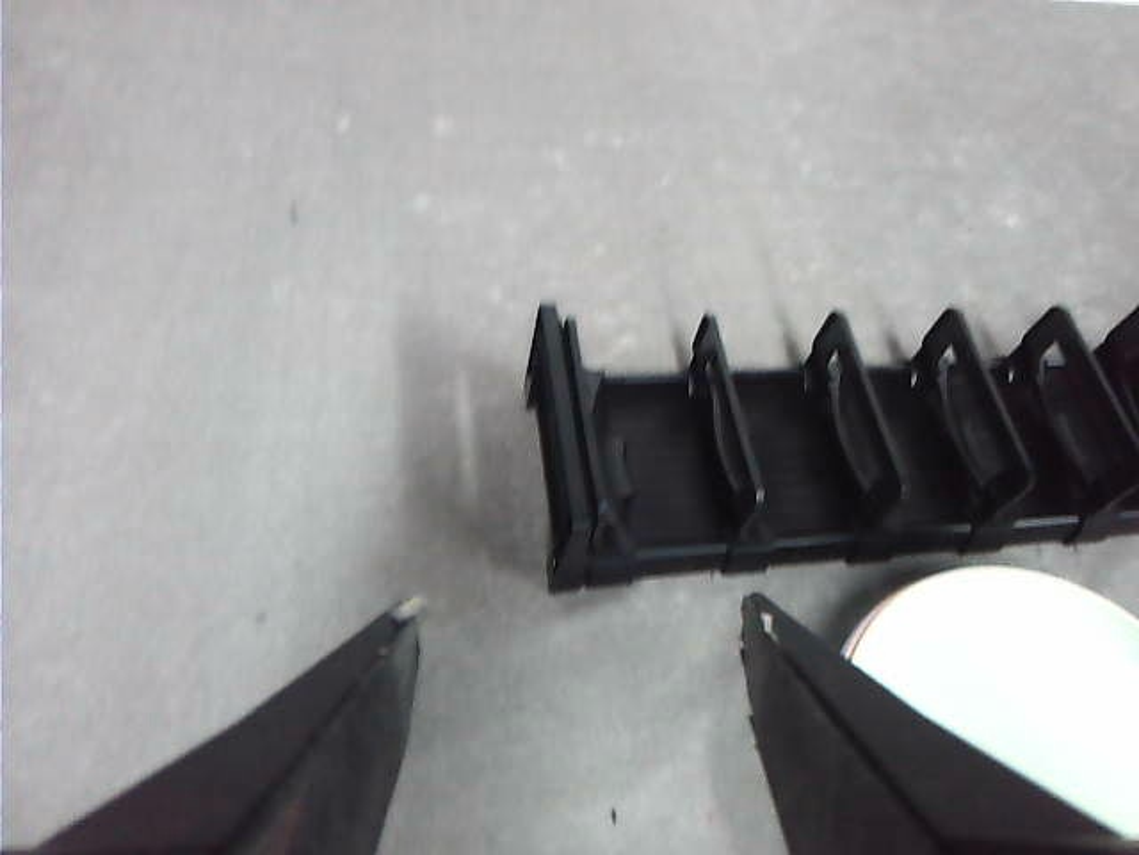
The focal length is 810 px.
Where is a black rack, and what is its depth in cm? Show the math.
Position in the image: (705, 467)
Endpoints: (832, 314), (832, 558)
Span in the image = 558 - 314 = 244 px
Actual span ~ 12.7 cm
Distance from the camera = focal length * actual span / span in the image = 810 * 12.7 / 244 = 42.2 cm
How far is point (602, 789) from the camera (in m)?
0.36
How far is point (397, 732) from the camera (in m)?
0.11
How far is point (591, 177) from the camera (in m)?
0.56
